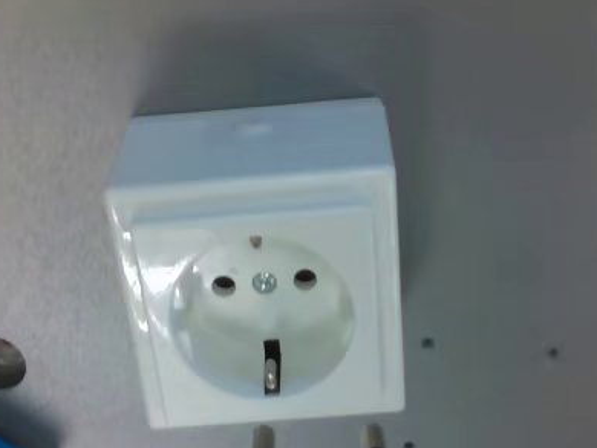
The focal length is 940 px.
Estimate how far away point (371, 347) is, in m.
0.206
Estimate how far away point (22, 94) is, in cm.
23.1
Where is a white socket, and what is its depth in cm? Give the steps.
Pixel: (254, 214)
Endpoints: (121, 276), (397, 253)
Size in the image = √((397 - 121)² + (276 - 253)²) = 277 px
True size ≈ 5.9 cm
Distance = focal length · true size / size in the image = 940 · 5.9 / 277 = 20.0 cm
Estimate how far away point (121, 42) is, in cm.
22.4
